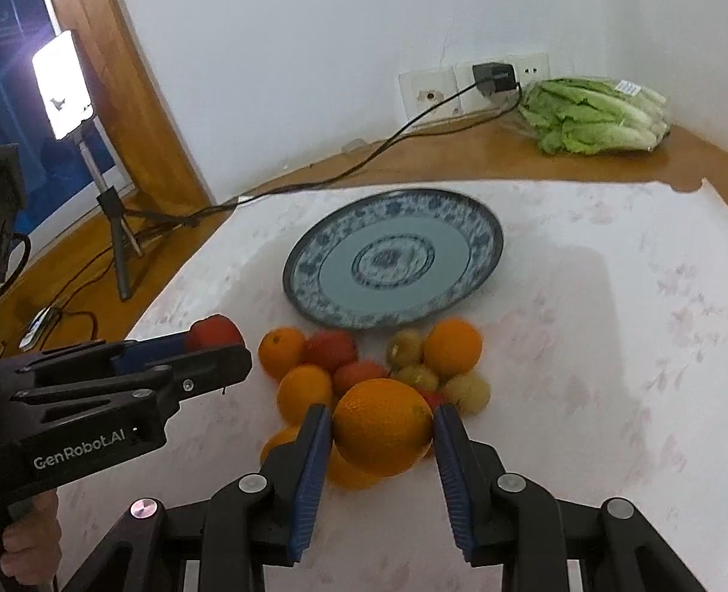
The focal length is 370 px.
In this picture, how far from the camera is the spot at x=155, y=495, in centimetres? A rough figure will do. ~20cm
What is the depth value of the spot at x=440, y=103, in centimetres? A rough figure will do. ~51cm
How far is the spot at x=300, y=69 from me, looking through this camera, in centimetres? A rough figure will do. ~45cm
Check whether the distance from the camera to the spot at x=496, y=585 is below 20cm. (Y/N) Y
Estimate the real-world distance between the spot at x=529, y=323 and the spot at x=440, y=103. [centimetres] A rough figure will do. ~43cm
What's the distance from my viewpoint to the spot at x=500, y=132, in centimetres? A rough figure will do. ~46cm
